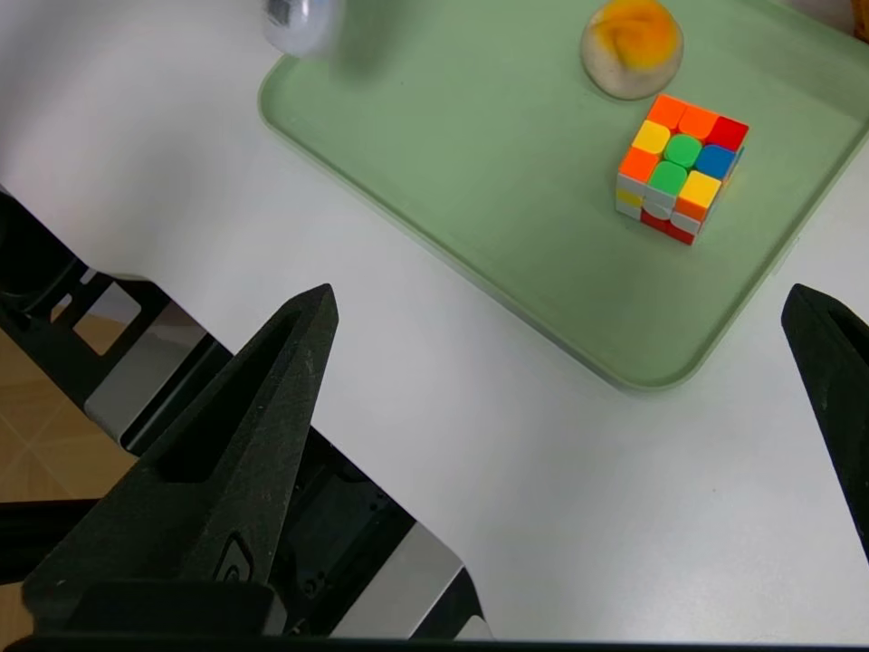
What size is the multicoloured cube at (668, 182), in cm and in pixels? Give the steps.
Physical size ≈ 7.3 cm
Edges: (647, 224), (706, 109)
Size in pixels = √((706 − 647)² + (224 − 109)²) = 129 px
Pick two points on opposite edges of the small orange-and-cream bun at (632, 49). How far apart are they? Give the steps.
Physical size ≈ 6.4 cm
Edges: (581, 49), (682, 49)
Size in pixels = 682 − 581 = 101 px
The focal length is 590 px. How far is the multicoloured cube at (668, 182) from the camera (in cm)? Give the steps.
Distance = focal length × physical size / size in pixels = 590 × 7.3 / 129 = 33.4 cm
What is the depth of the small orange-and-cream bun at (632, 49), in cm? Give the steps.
Distance = focal length × physical size / size in pixels = 590 × 6.4 / 101 = 37.4 cm
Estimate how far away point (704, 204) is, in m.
0.319
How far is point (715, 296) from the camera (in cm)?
36.4
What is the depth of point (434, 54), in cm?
43.6
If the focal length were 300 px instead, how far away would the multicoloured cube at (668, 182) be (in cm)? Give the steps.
Distance = focal length × physical size / size in pixels = 300 × 7.3 / 129 = 17.0 cm
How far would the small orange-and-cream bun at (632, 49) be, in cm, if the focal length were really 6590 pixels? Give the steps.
Distance = focal length × physical size / size in pixels = 6590 × 6.4 / 101 = 417.6 cm
